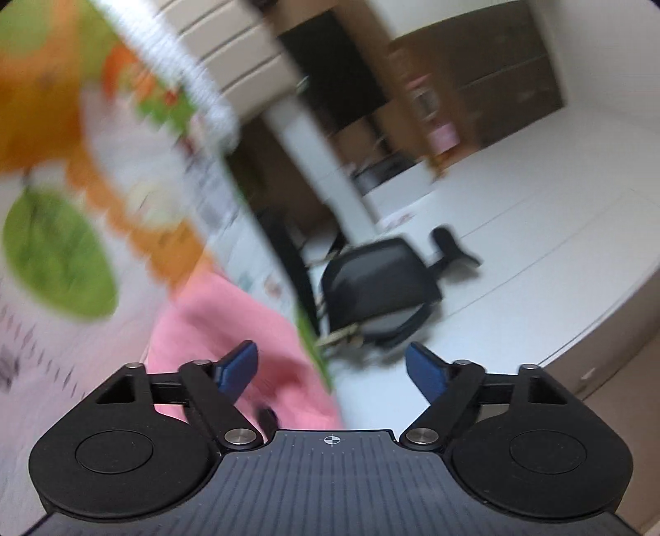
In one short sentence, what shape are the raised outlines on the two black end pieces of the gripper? The raised outlines are round, like circles.
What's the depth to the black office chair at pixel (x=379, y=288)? 1.19 meters.
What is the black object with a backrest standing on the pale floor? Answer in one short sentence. It is a black office chair.
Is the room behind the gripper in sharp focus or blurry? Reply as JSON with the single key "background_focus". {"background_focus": "blurry"}
